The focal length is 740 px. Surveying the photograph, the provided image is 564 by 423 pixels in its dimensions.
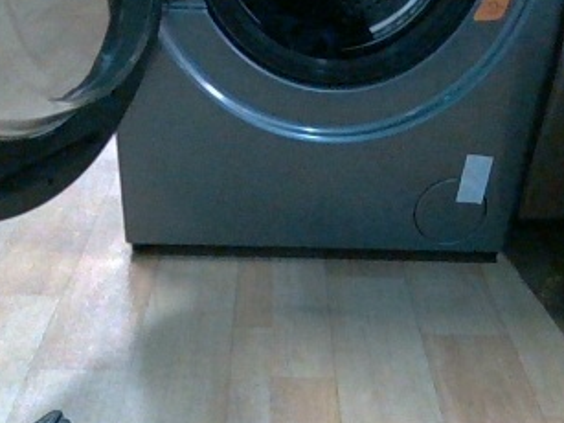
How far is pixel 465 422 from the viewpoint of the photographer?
0.871 meters

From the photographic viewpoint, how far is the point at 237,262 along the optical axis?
1178 millimetres

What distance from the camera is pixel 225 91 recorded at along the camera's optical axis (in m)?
1.021

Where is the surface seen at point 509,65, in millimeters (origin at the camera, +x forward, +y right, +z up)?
(1015, 308, 195)

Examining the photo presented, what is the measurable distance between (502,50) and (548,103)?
4.60 inches

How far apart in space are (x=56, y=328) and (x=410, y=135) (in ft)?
1.846

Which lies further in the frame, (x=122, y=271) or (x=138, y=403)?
(x=122, y=271)

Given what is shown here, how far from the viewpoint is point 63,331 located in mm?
983

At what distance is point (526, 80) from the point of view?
3.373 feet

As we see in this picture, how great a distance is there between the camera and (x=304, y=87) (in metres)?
1.025

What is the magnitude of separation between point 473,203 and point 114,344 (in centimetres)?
57.3

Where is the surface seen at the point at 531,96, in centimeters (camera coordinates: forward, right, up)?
(104.3, 34.9, 15.8)

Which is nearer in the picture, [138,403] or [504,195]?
[138,403]

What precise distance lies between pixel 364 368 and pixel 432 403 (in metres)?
0.103

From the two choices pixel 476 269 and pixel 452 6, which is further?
pixel 476 269

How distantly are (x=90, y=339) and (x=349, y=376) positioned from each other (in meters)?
0.349

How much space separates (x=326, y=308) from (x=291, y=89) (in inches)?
12.38

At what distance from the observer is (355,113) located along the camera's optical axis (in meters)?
1.045

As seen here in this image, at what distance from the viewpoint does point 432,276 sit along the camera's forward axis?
3.868 ft

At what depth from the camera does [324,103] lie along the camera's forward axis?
103.5cm

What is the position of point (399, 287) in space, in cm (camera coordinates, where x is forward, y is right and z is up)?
(114.3, 18.5, -12.0)
